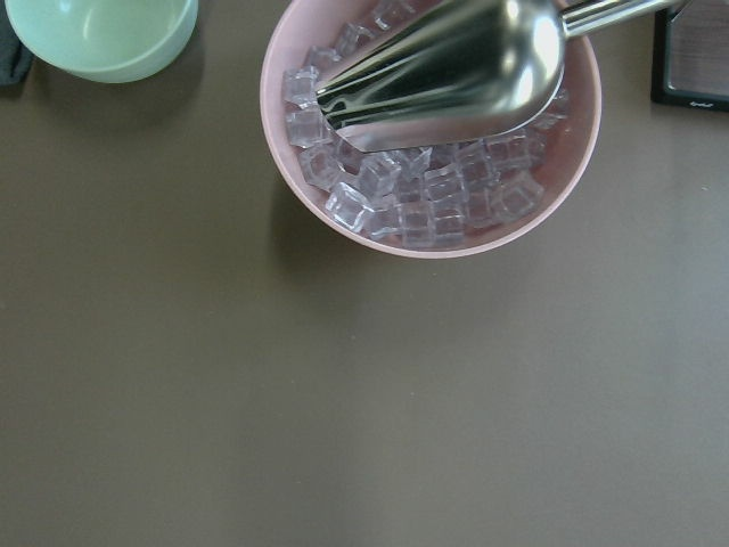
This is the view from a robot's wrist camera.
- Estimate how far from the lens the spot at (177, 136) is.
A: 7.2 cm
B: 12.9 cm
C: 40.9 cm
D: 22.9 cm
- C
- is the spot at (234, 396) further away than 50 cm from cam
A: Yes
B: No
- B
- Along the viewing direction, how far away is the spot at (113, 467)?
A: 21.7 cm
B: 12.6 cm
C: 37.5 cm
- C
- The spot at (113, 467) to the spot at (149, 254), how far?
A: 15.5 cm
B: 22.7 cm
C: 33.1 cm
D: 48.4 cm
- A
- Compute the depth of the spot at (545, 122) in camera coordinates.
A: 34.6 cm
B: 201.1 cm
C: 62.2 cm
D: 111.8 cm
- A
